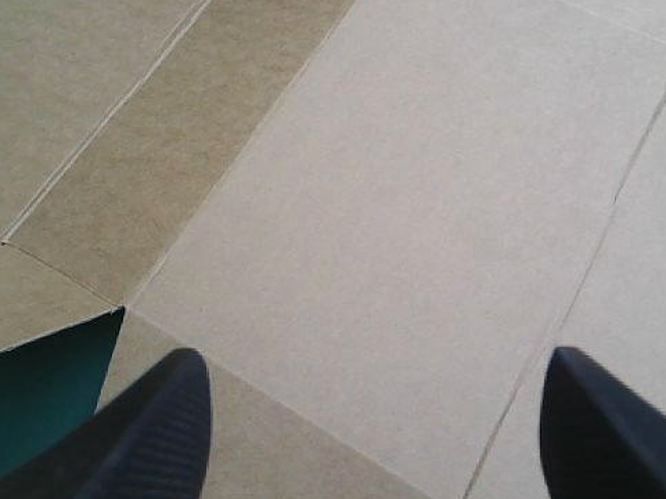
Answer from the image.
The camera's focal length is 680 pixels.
[request] Please report the distance between the lens and the spot at pixel <288, 102>. A rough figure will do.
[reply] 15 in
[request] Compared with the spot at pixel <65, 57>, is the board at <378, 194> closer to the camera?
[reply] yes
[request] the depth at the spot at pixel <572, 72>? A rough figure will do.
[reply] 15 in
